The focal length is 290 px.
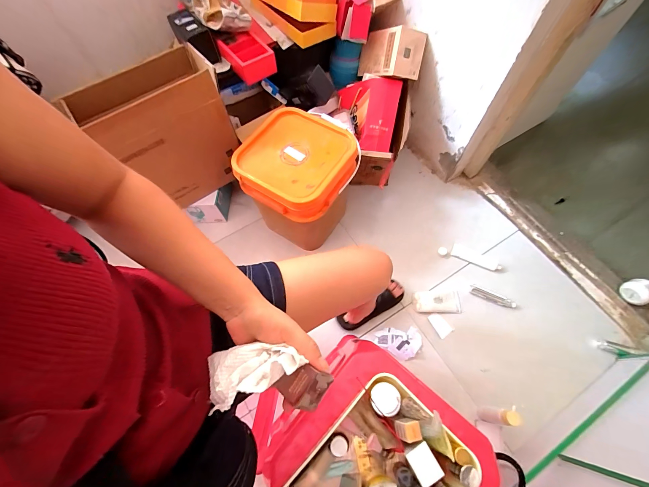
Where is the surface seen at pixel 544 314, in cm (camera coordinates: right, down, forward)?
(74.8, 24.0, 98.2)

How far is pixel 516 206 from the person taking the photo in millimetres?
1196

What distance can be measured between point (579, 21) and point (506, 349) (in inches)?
36.13

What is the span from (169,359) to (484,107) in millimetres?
1054

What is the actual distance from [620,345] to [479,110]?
885 mm

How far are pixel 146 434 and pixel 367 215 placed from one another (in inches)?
38.36

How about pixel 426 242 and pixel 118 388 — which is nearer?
pixel 118 388

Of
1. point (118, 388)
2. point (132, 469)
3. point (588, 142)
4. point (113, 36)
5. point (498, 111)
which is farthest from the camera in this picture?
point (588, 142)

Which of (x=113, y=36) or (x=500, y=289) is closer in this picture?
(x=500, y=289)

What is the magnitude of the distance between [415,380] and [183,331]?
386mm

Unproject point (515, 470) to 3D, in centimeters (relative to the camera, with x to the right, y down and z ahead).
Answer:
(49.8, 59.1, 75.4)

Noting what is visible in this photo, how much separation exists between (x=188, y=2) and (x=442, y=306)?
137.4 cm

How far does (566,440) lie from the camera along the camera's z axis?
0.777 meters

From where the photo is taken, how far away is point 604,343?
0.940m

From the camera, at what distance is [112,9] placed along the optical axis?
1.109m

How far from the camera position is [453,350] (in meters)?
0.946

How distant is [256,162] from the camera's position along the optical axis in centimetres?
87.2

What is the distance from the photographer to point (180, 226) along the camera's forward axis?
330mm

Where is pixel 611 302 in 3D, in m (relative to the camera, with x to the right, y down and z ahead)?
(1.010, 0.208, 1.017)

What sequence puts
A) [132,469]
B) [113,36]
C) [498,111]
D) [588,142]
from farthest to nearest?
[588,142] → [113,36] → [498,111] → [132,469]

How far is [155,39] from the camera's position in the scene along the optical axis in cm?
117.0

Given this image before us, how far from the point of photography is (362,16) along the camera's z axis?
35.43 inches

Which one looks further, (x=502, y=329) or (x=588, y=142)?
(x=588, y=142)
